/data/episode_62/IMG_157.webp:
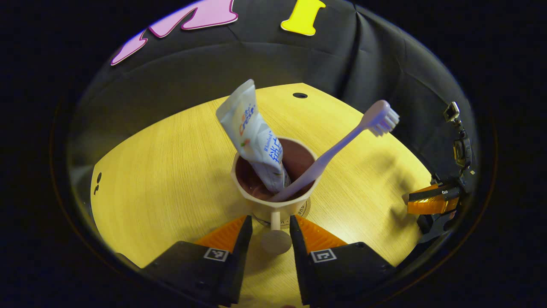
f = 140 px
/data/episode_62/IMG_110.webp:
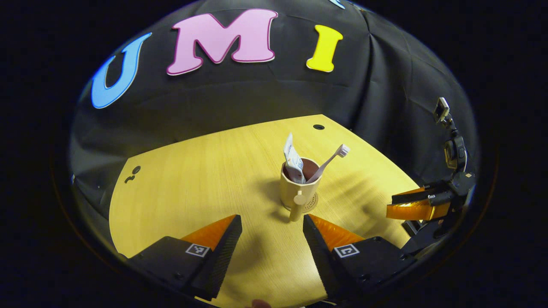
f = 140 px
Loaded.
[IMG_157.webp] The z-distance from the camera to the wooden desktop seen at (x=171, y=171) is 21cm.
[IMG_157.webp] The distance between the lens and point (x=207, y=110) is 34cm.
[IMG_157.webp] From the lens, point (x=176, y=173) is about 21cm away.
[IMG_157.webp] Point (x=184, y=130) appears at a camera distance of 29cm.
